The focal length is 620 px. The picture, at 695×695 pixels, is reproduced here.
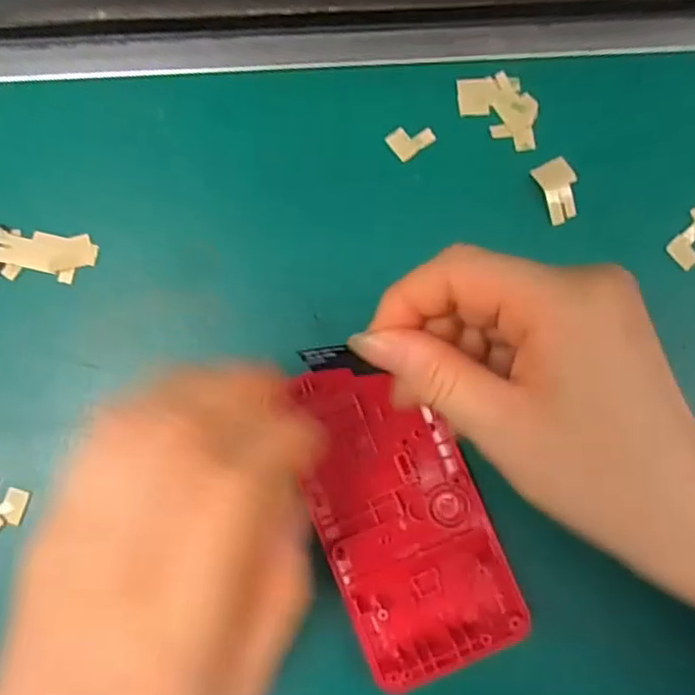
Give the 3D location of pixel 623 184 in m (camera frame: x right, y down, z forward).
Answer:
(0.118, -0.070, 0.264)

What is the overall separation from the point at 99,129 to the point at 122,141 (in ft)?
0.03

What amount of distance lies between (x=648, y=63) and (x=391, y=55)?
0.11 metres

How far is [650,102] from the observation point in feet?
0.87

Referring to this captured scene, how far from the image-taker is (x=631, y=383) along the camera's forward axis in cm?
16.8

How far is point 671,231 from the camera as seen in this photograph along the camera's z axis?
0.26 m

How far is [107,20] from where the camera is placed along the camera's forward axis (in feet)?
0.86

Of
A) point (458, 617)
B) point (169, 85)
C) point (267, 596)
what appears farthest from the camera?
point (169, 85)

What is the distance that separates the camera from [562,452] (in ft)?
0.56

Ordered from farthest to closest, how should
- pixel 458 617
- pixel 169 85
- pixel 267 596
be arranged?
pixel 169 85 > pixel 458 617 > pixel 267 596

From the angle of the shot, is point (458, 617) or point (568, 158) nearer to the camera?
point (458, 617)

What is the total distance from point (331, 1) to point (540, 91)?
9.9cm

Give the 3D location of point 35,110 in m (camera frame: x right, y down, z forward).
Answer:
(-0.129, -0.098, 0.256)

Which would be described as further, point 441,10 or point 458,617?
point 441,10

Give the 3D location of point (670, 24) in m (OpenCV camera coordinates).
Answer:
(0.140, -0.140, 0.268)

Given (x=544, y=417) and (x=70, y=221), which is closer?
(x=544, y=417)

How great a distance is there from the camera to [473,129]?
0.27 metres

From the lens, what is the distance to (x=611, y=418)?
6.57 inches

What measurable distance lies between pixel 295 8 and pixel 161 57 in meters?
0.06

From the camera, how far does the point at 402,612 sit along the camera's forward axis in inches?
9.31

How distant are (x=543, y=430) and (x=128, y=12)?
9.51 inches

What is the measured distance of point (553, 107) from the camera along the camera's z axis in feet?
0.87

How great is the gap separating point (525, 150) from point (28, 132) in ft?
0.68
